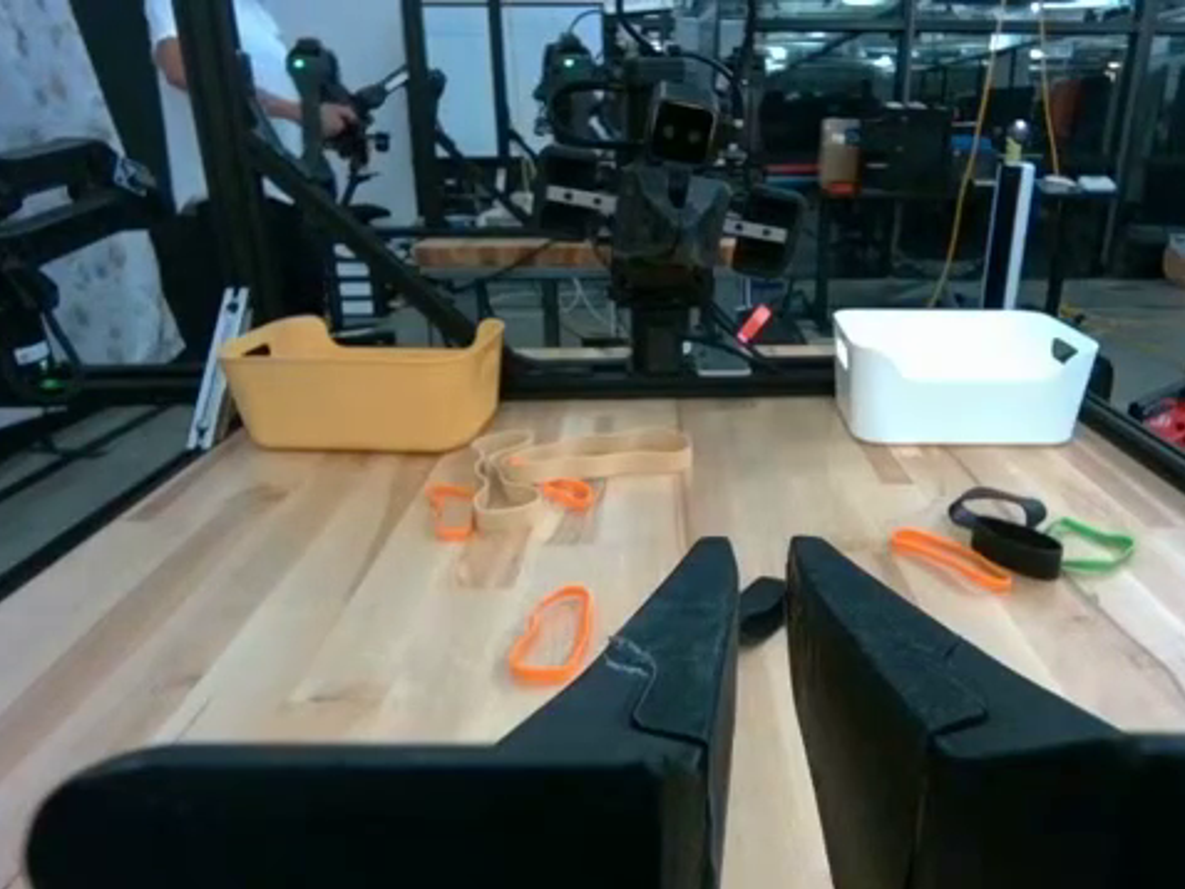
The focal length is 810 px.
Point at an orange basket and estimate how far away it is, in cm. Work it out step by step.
Position in the image: (324, 396)
Opposite edges: (228, 380), (497, 387)
Apparent size = sqrt((497 - 228)^2 + (387 - 380)^2) = 269 px
Actual size: about 19.7 cm
Distance from the camera = focal length * actual size / apparent size = 810 * 19.7 / 269 = 59.3 cm
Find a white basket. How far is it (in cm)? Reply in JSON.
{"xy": [910, 398], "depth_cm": 62.8}
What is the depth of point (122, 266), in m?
3.575
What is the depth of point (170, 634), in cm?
40.3
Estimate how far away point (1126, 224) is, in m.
4.692
